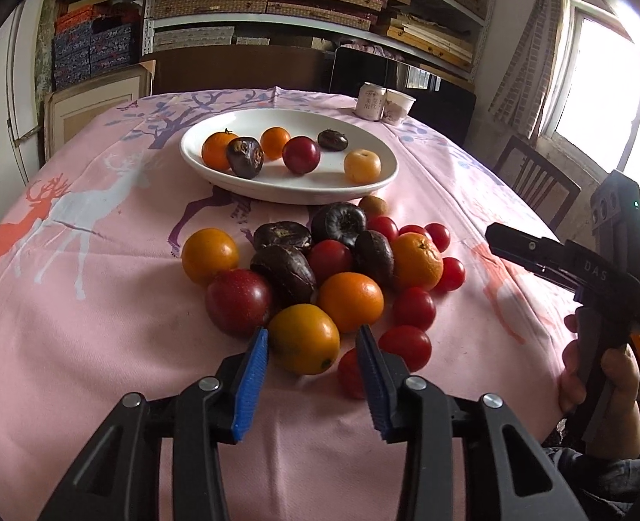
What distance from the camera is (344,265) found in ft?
0.547

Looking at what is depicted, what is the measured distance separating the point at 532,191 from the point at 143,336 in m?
1.132

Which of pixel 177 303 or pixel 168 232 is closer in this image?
pixel 177 303

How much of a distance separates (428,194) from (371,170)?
0.111 metres

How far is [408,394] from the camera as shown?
7.1 cm

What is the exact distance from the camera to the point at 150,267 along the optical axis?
0.163 metres

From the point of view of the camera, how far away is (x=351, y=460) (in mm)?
98

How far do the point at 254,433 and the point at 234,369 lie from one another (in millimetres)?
46

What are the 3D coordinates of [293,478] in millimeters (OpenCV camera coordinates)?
(-11, 96, 87)

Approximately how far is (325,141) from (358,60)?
1.072 metres

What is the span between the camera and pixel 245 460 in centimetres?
9.1

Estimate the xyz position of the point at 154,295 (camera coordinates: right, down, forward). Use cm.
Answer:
(-10.8, 2.2, 14.8)

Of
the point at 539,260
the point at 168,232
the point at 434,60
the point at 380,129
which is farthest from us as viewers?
the point at 434,60

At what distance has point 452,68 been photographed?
46.42 inches

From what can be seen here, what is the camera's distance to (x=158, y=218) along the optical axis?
0.200 metres

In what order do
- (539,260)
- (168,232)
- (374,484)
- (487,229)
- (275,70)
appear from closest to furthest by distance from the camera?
(374,484), (539,260), (487,229), (168,232), (275,70)

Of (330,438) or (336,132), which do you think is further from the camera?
(336,132)

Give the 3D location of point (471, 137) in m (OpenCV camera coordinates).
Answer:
(1.016, -0.826, 1.423)

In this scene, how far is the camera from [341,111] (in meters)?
0.566

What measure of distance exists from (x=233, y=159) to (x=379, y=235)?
0.494 ft

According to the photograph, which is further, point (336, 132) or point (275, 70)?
point (275, 70)

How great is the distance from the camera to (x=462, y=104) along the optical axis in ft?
4.118

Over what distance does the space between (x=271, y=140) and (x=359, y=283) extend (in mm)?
206
